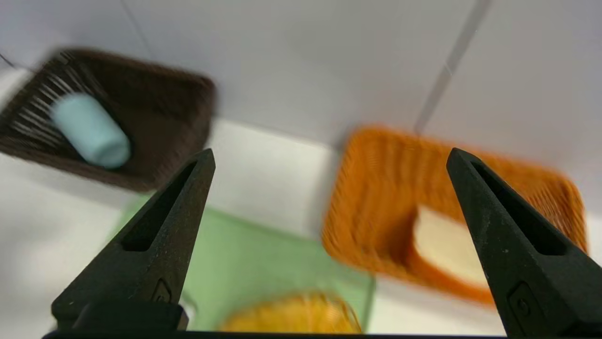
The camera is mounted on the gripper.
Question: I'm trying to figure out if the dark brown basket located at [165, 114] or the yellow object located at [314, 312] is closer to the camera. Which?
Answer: The yellow object

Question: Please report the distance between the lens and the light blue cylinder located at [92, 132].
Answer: 451 mm

